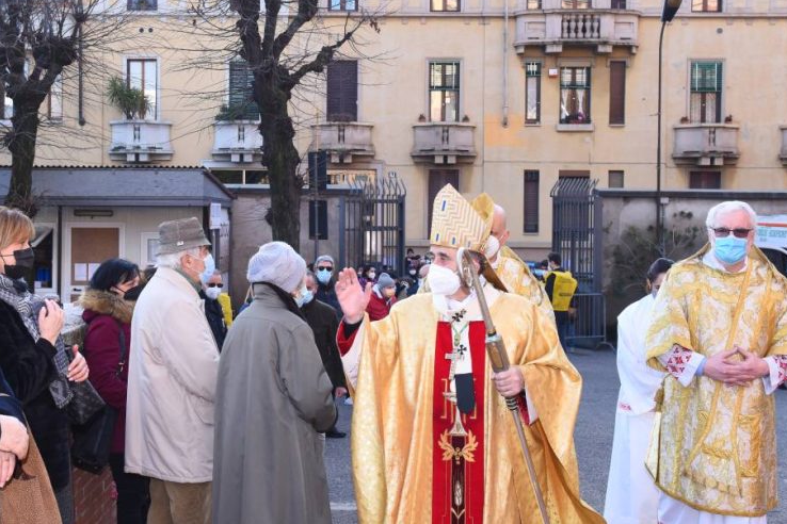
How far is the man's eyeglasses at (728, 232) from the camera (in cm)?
548.8
